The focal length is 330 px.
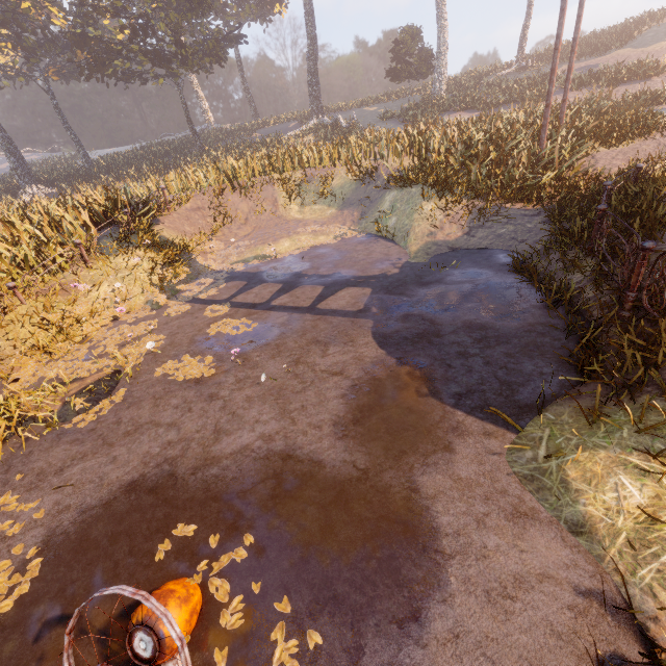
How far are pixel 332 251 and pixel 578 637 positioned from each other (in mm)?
9661

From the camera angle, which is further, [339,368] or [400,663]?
[339,368]

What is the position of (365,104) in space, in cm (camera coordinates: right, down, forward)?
(423, -2947, 4297)

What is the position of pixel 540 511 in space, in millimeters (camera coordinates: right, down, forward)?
(1931, 1660, 3098)

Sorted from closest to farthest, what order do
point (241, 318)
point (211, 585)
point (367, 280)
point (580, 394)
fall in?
point (211, 585)
point (580, 394)
point (241, 318)
point (367, 280)

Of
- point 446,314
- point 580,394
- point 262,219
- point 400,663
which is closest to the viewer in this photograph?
point 400,663

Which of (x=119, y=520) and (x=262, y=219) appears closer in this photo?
(x=119, y=520)

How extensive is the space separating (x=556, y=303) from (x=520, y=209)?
4.60m

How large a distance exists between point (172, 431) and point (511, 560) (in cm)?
429

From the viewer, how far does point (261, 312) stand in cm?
757

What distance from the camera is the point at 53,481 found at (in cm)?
430

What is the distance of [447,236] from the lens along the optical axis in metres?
9.36

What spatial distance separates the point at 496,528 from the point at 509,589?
1.57 feet

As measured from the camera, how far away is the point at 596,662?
224 centimetres

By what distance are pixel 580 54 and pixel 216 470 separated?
158 ft

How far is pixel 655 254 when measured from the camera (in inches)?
207

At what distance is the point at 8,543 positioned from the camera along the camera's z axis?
12.0ft

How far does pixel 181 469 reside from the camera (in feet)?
13.6

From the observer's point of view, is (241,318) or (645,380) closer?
(645,380)

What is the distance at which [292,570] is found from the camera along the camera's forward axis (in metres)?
2.99

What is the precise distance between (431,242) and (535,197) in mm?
3561

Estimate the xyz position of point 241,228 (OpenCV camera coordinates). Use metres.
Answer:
(-3.74, -4.30, 13.70)

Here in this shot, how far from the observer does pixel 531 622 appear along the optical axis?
8.06ft
